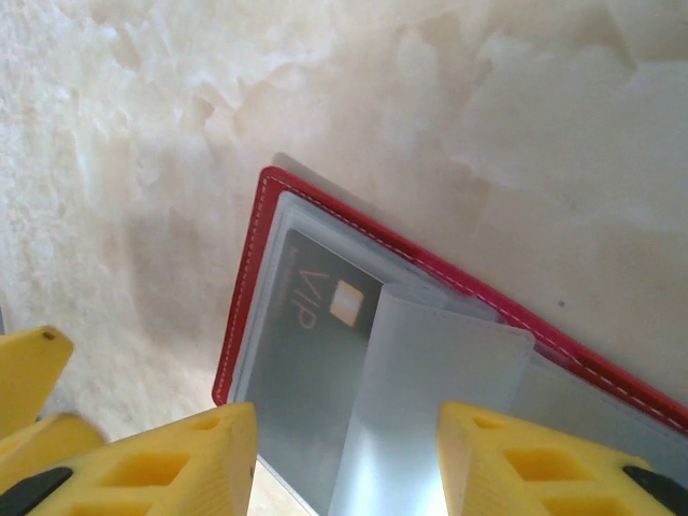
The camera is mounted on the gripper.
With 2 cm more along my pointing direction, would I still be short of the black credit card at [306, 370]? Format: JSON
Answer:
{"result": true}
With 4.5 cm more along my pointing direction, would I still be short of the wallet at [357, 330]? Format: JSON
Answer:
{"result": false}
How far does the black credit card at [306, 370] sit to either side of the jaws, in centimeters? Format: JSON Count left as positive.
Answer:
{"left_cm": 1.2}
